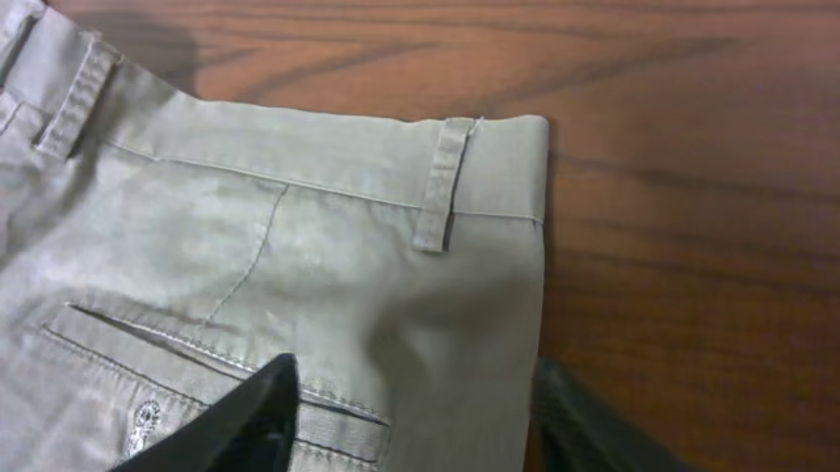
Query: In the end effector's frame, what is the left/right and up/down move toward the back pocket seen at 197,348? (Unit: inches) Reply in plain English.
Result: Shift 3.1 in left and 1.2 in down.
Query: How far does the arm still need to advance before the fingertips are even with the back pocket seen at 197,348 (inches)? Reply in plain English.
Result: The back pocket seen at 197,348: 2.0 in.
